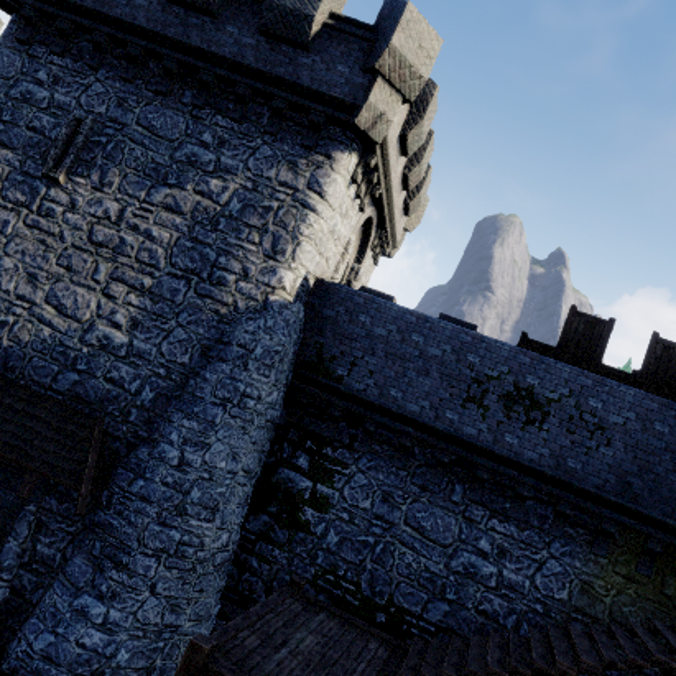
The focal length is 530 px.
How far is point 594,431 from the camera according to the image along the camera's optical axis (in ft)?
37.7

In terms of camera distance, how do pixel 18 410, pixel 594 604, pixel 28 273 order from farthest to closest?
pixel 28 273
pixel 18 410
pixel 594 604

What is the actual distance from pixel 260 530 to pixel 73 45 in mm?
13437

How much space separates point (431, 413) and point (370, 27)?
380 inches

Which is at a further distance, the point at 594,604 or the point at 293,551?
the point at 293,551

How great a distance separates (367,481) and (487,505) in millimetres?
3031

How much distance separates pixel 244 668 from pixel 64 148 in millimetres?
12518

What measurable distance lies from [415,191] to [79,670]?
16.9m

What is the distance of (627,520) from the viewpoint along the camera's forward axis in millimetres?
11004

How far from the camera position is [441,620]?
480 inches

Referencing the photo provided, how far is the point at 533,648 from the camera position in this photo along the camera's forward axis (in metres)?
9.07

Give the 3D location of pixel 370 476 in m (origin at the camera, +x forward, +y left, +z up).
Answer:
(13.35, -0.91, -3.50)

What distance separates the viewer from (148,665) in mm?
11483

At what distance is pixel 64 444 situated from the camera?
12412 mm

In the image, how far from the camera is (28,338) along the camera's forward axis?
44.4 feet

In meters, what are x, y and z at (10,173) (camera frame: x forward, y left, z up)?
(14.22, 8.02, 4.11)

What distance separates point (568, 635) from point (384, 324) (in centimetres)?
787

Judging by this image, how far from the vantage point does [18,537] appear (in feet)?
41.5

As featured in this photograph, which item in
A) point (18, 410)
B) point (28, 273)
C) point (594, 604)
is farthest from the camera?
point (28, 273)

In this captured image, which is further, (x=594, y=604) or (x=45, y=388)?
(x=45, y=388)

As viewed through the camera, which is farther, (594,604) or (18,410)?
(18,410)

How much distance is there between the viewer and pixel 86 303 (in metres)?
13.4

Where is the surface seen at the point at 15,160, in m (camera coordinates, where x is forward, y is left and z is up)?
(14.25, 7.92, 4.45)
